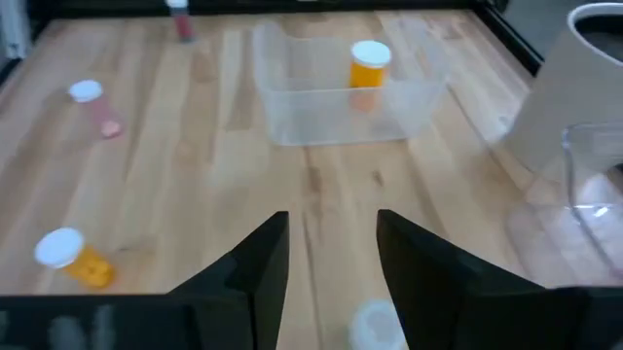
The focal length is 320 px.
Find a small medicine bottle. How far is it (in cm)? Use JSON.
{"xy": [63, 253], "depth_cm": 20.8}
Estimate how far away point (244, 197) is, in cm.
31.2
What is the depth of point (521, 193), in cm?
32.5
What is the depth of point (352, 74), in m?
0.368
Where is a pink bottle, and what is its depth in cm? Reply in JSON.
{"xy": [85, 90], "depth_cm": 31.3}
